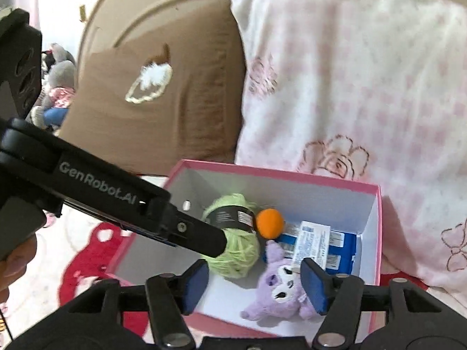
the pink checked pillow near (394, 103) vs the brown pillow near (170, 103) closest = pink checked pillow
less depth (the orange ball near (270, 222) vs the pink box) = pink box
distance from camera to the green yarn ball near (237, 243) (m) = 0.316
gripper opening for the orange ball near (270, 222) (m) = 0.038
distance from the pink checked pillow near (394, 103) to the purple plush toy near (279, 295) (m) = 0.271
